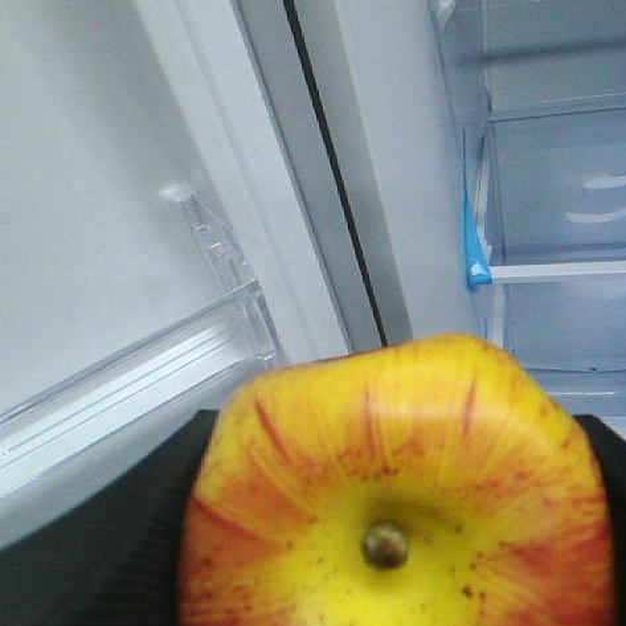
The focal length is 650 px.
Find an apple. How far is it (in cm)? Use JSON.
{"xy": [397, 490], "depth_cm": 8.5}
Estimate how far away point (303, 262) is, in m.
0.333
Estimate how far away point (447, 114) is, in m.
0.579
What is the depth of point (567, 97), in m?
0.856
